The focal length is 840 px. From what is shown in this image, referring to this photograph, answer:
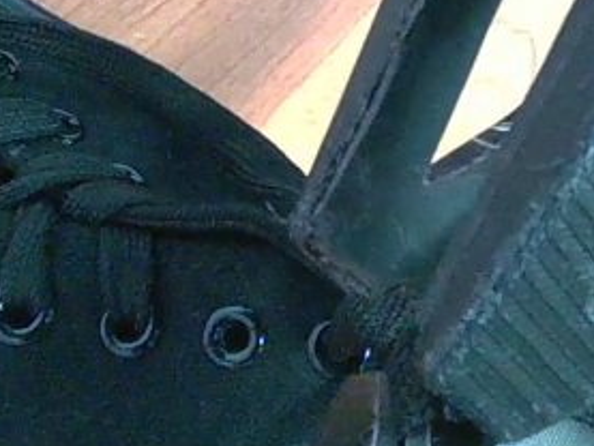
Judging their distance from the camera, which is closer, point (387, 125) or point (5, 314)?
point (387, 125)

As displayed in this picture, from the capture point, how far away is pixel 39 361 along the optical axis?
13.5cm

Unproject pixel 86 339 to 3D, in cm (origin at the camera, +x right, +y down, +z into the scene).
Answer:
(-3.2, 1.8, 13.6)

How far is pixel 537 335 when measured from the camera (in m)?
0.071

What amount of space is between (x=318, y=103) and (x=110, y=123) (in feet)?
0.246

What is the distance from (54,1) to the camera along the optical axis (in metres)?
0.214

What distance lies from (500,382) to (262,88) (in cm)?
15.9

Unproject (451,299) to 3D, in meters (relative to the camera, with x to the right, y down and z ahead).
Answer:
(0.013, 0.006, 0.071)

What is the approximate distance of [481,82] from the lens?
0.248 metres

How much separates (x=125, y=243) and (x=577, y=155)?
9.0 centimetres

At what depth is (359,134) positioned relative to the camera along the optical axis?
9.0cm

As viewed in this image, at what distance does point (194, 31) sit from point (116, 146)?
0.072 metres

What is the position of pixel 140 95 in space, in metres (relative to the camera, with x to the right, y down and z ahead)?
(-0.030, -0.025, 0.168)

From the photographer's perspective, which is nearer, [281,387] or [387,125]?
[387,125]

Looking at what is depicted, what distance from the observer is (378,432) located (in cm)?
7.6

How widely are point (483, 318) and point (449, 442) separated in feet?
0.044

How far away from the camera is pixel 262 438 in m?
0.133

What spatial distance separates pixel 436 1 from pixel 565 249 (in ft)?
0.109

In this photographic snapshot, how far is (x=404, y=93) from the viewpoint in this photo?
0.089 meters

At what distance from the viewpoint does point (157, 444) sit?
13.4 centimetres
